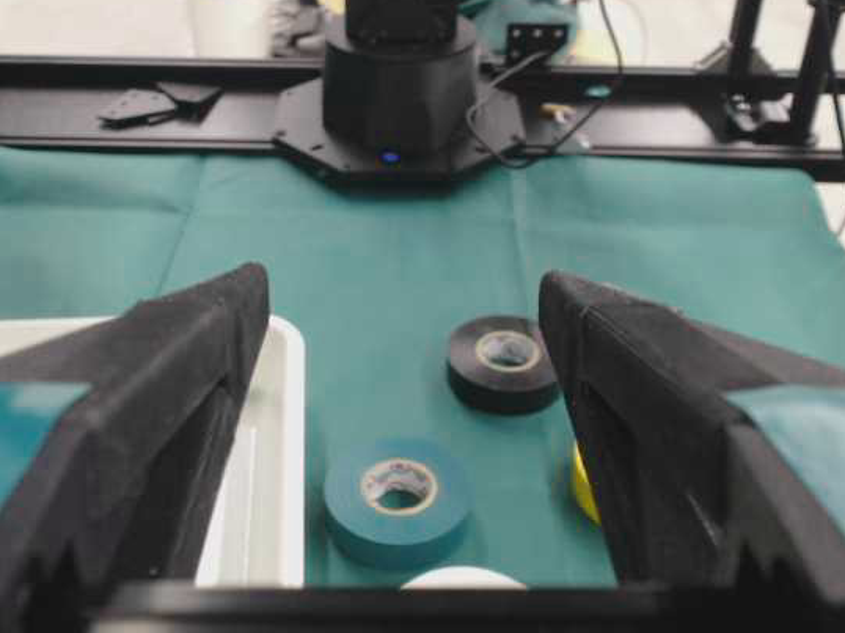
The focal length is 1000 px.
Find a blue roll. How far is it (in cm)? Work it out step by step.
Location: (395, 492)
Edge pixels: (325, 503), (470, 503)
Apparent size = 470 − 325 = 145 px
Actual size ≈ 7.0 cm
Depth = focal length × actual size ÷ apparent size = 1000 × 7.0 ÷ 145 = 48.3 cm
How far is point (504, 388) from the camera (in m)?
0.557
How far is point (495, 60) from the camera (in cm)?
102.9
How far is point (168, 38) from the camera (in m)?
3.351
